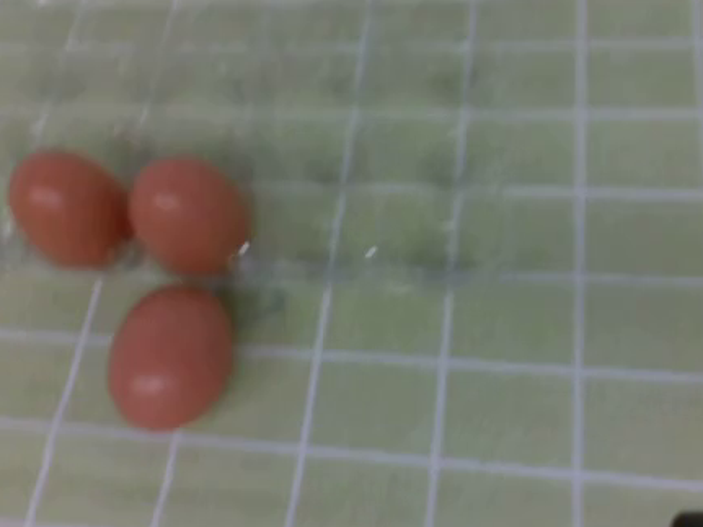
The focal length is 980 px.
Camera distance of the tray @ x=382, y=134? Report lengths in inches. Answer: Measured from the camera, the tray @ x=382, y=134 is 16.5 inches away.
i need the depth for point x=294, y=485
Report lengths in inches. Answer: Looking through the camera, point x=294, y=485 is about 13.4 inches away.
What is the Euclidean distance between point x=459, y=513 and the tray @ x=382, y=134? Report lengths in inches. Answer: Going straight from point x=459, y=513 to the tray @ x=382, y=134 covers 6.6 inches.
